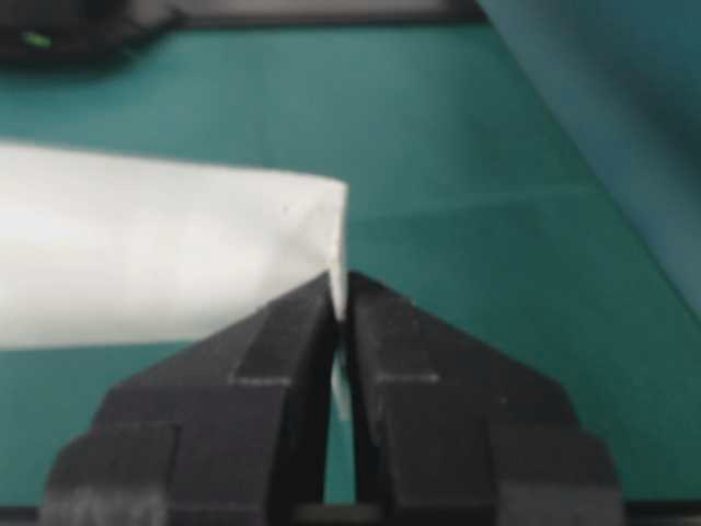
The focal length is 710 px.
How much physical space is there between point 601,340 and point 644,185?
3.72 inches

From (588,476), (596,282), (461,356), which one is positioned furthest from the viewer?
(596,282)

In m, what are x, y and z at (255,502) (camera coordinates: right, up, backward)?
(-0.008, -0.020, -0.062)

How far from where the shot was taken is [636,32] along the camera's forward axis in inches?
16.39

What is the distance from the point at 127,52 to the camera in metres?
0.524

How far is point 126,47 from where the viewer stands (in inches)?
20.63

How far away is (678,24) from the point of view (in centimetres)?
38.2

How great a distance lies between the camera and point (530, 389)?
0.085 meters

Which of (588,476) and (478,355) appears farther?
(478,355)

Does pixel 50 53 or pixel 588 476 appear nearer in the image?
pixel 588 476

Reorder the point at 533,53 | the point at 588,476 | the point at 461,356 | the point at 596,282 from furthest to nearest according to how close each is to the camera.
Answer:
the point at 533,53, the point at 596,282, the point at 461,356, the point at 588,476

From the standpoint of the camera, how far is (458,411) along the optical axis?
3.07 inches

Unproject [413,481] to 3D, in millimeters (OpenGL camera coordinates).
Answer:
(6, -19, -67)

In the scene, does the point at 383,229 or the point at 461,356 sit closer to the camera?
the point at 461,356

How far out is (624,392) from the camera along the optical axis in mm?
354

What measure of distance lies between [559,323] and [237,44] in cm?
32.8

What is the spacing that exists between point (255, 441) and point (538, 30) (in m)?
0.508

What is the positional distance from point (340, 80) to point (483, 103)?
107mm

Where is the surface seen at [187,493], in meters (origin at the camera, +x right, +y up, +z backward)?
(-0.014, -0.019, -0.063)

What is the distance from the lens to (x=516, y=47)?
21.33 inches

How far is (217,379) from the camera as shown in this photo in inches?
3.27
